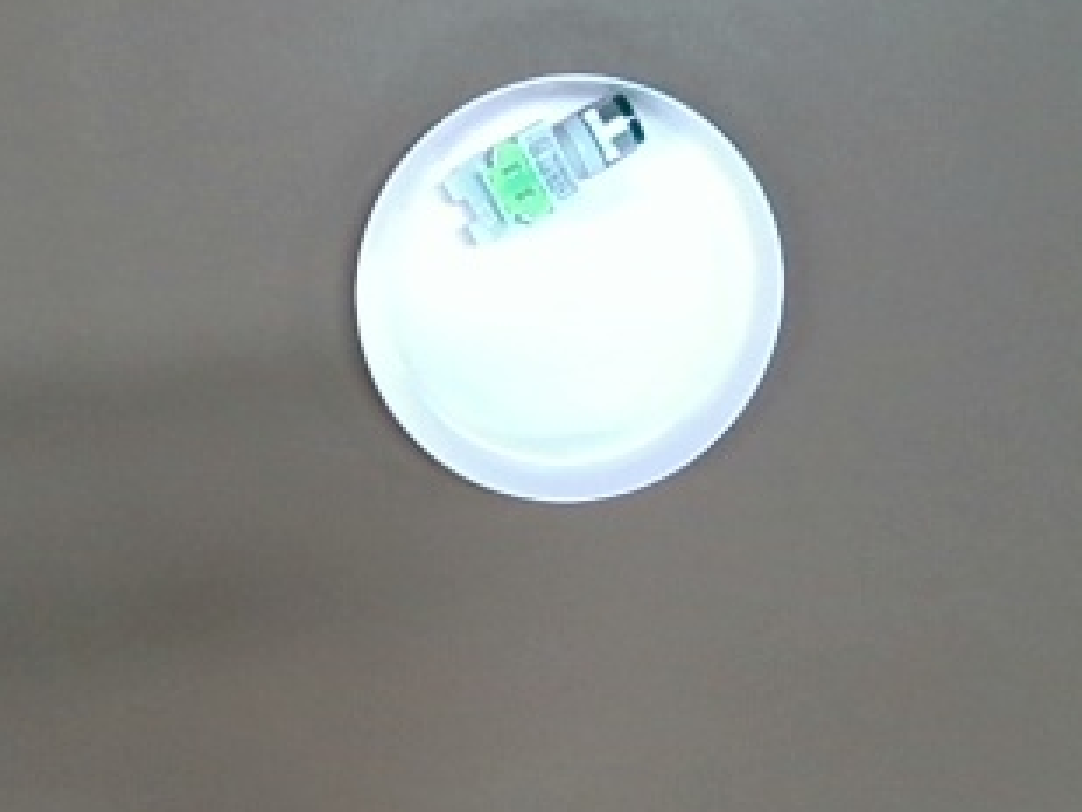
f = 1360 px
Q1. If the gripper fingers can only open to 32cm, is the pale pink plate near (x=583, y=386) too wide to fit between them? Yes or no?
A1. No.

Q2. Relative to the pale pink plate near (x=583, y=386), where is the small green-and-silver switch near (x=544, y=169) along the camera's left/right, up/down and forward/back axes?
A2. Left by 2.3cm, up by 8.8cm and back by 4.6cm.

